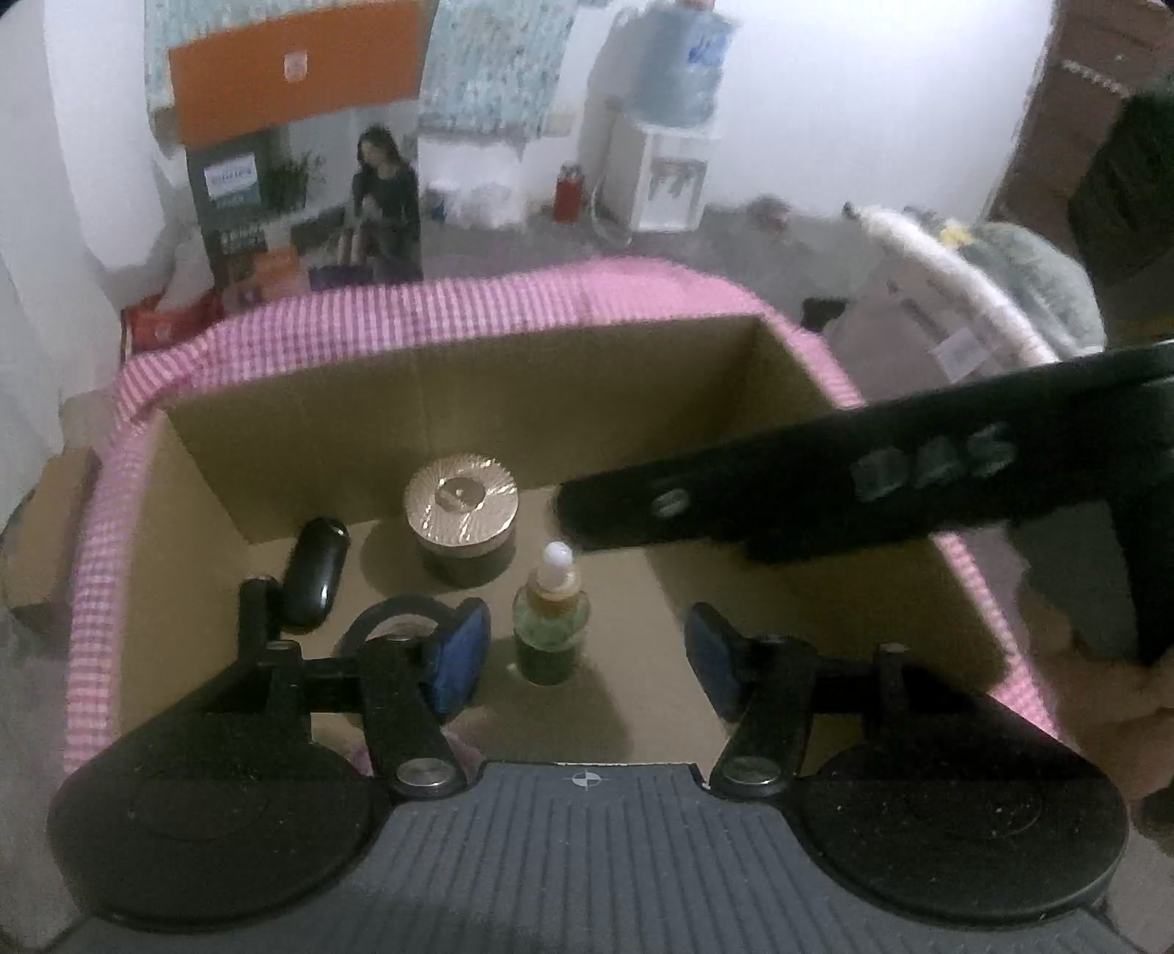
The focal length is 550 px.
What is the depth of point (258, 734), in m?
0.06
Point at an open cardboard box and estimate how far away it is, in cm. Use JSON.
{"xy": [456, 396], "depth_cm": 25.3}
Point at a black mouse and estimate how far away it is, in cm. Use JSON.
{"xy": [316, 573], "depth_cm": 25.3}
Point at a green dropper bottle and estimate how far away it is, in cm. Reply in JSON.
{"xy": [549, 624], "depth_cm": 19.9}
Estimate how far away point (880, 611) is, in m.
0.22
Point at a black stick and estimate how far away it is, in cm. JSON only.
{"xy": [253, 613], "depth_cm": 22.8}
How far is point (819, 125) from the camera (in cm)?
158.1
